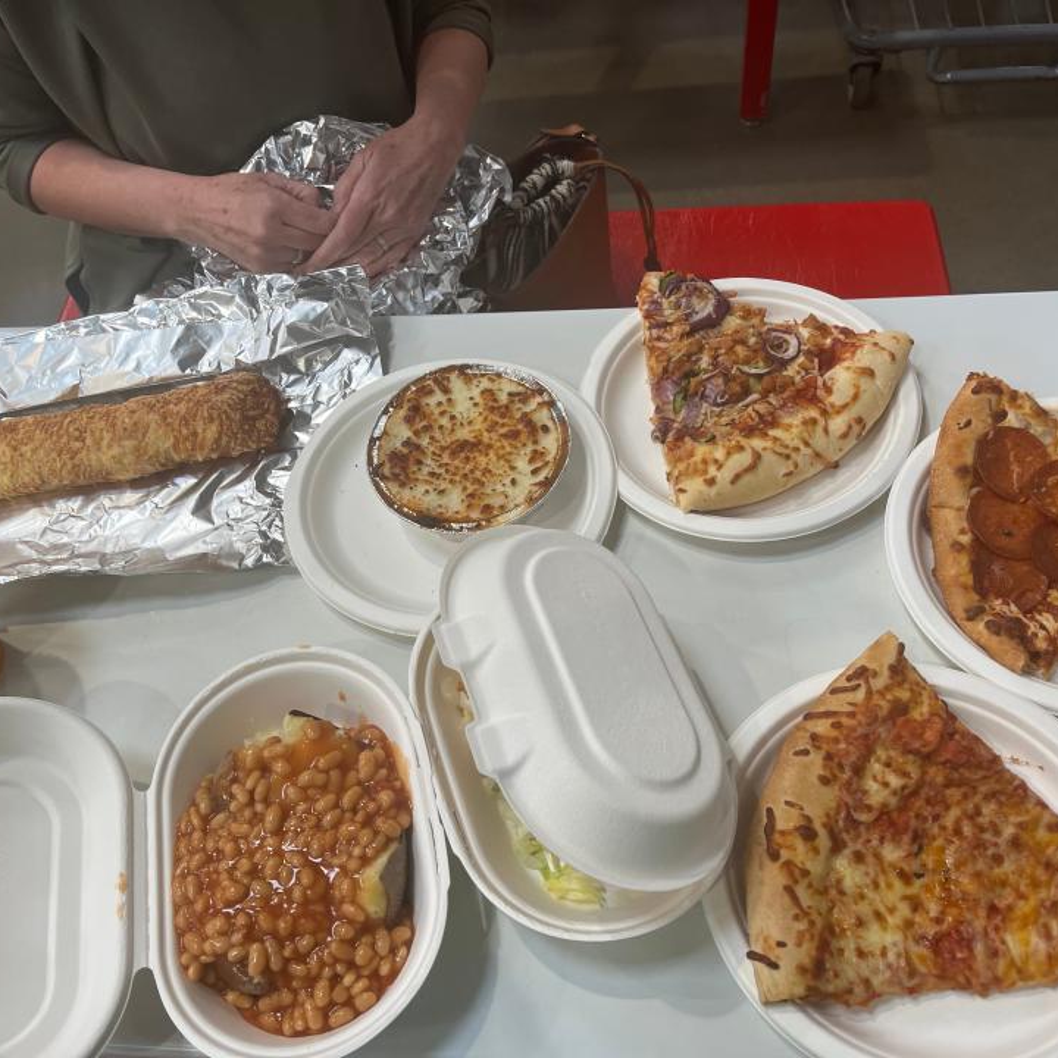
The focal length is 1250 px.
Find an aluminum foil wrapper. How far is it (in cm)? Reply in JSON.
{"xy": [426, 259], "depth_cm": 99.4}
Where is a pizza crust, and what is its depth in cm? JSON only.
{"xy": [803, 832], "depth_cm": 63.3}
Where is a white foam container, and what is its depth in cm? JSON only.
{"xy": [572, 732], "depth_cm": 56.9}
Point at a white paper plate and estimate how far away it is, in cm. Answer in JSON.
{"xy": [783, 509], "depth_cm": 80.6}
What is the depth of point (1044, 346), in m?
0.851
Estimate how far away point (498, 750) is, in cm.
57.0
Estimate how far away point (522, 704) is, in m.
0.577
